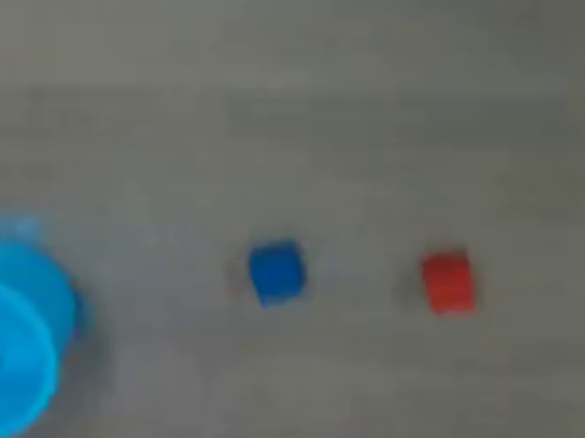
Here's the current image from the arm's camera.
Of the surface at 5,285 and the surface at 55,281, the surface at 5,285 is higher.
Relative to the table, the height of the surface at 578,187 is 0.0 centimetres.
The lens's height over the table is 58.3 centimetres.
